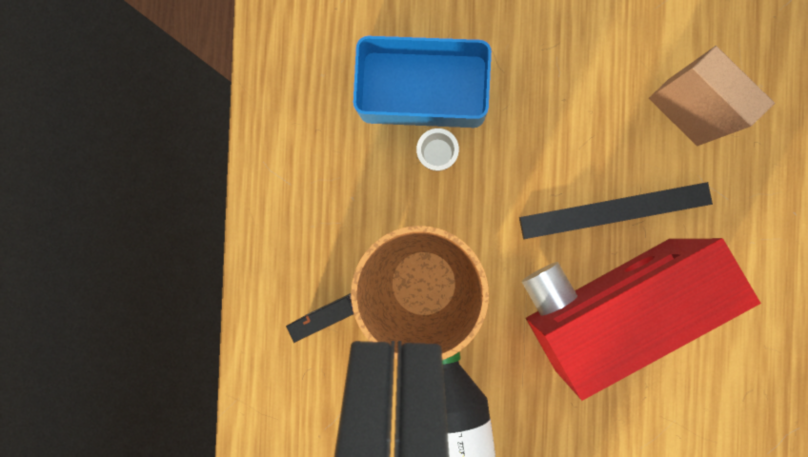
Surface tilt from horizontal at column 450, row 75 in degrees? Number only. 0
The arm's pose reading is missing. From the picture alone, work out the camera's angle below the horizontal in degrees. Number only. 87
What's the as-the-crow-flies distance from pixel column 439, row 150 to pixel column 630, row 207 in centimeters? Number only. 17.4
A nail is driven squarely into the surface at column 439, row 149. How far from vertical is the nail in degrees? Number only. 0
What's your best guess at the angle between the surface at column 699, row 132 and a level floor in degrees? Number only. 90
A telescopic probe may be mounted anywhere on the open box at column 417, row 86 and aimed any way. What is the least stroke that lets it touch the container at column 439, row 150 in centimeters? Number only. 0.7
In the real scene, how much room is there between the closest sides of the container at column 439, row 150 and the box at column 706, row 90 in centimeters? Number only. 17.6
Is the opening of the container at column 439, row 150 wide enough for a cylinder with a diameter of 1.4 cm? yes
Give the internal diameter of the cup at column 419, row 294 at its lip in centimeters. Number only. 9.0
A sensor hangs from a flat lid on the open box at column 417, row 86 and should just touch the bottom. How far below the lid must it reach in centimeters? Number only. 4.2
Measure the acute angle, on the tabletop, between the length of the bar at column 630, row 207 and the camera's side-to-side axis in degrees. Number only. 11
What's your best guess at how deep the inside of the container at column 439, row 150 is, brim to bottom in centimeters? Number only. 2.6
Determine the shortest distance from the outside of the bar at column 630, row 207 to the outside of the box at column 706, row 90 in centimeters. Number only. 3.3
